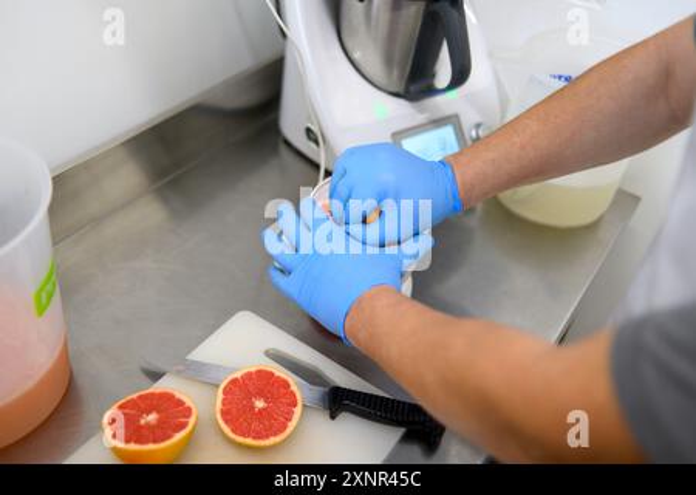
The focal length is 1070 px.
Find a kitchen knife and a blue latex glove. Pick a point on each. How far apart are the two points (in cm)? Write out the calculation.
Kitchen knife: pixel (327, 399), depth ≈ 108.2 cm
Blue latex glove: pixel (331, 263), depth ≈ 104.9 cm
Gap in the image plane ≈ 13.8 cm
Depth gap = 108.2 - 104.9 = 3.3 cm
Total distance = √(gap in the image plane² + depth gap²) = √(13.8² + 3.3²) = 14.2 cm
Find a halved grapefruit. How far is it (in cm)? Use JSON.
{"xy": [150, 426], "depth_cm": 101.1}
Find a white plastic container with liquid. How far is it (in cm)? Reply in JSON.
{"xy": [534, 88], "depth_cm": 130.5}
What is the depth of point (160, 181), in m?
1.331
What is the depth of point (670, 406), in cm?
75.0
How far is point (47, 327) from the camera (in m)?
1.010
